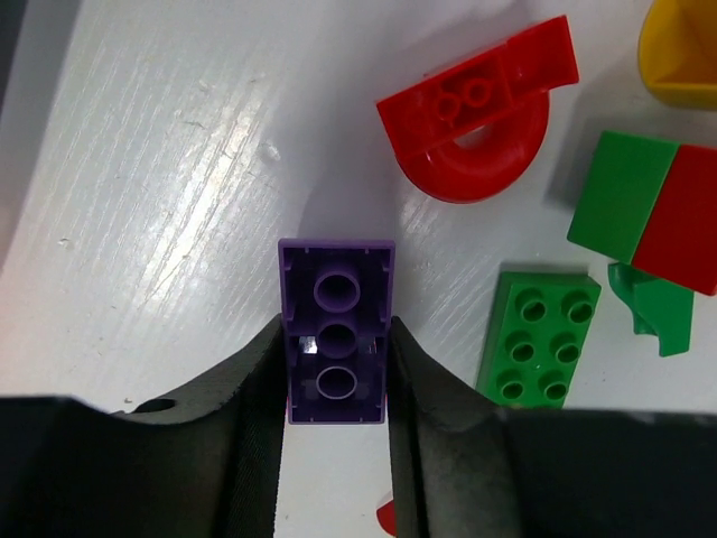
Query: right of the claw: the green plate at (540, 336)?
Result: yep
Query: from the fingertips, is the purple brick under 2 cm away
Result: nope
